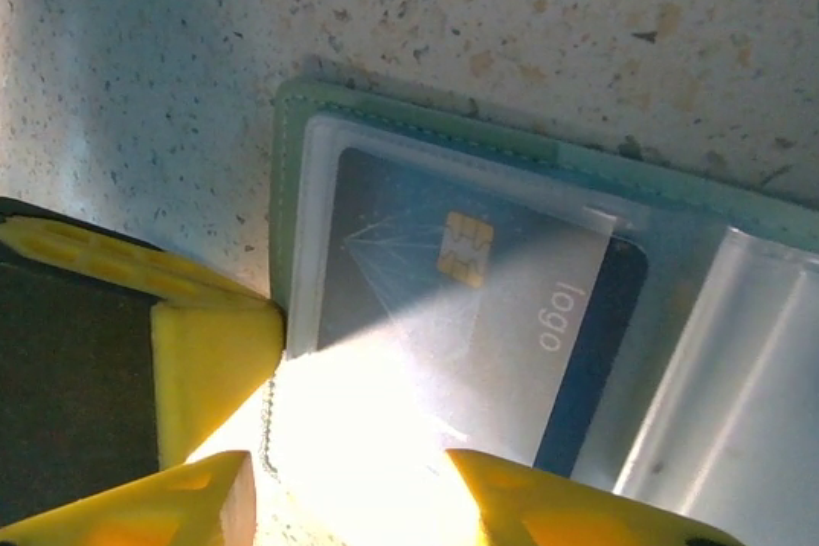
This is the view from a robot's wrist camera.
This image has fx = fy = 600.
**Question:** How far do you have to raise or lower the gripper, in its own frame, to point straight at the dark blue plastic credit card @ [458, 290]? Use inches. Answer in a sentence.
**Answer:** The gripper's vertical error to the dark blue plastic credit card @ [458, 290], expressed in its own frame, is 0.9 in up.

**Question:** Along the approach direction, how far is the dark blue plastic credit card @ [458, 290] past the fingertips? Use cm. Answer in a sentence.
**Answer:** Moving straight along its axis, the tool tip reaches the level of the dark blue plastic credit card @ [458, 290] after 1.8 cm.

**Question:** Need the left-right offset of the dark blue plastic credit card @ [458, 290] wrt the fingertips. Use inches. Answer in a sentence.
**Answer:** The side offset from the fingertips to the dark blue plastic credit card @ [458, 290] works out to 0.7 in right.

